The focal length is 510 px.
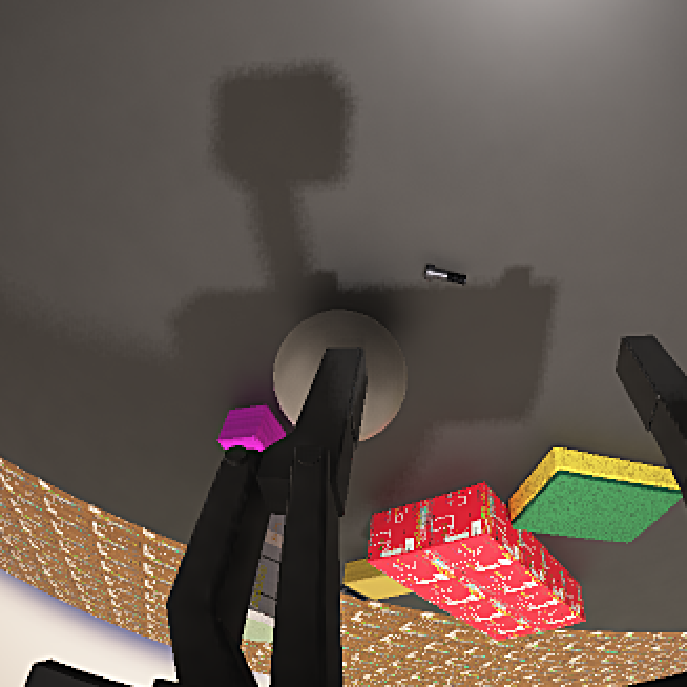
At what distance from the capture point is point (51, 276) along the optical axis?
292mm

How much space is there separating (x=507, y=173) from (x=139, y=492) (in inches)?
16.42

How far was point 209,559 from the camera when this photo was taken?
0.256ft

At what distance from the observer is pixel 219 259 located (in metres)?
0.262

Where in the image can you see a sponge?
[593,496]

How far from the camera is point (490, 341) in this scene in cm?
26.7

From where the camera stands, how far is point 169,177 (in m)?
0.236

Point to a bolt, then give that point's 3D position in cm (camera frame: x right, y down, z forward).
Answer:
[444,274], at (4.8, -3.3, 23.9)

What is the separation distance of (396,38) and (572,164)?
0.311 feet

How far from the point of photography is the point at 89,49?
19.8cm

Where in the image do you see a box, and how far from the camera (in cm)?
(475, 564), 34.7 cm

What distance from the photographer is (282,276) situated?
0.861 feet

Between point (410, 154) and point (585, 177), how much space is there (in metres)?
0.080

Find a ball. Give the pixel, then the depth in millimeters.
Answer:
(343, 332), 230 millimeters

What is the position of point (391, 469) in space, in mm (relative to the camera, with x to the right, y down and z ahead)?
(32, 90, 354)

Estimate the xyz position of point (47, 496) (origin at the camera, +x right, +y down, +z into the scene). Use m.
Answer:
(-1.521, 0.780, 2.227)

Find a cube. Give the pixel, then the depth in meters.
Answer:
[251,429], 0.313 meters

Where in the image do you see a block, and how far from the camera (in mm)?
[370,580], 432 mm

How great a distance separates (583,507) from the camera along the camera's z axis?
0.316 meters
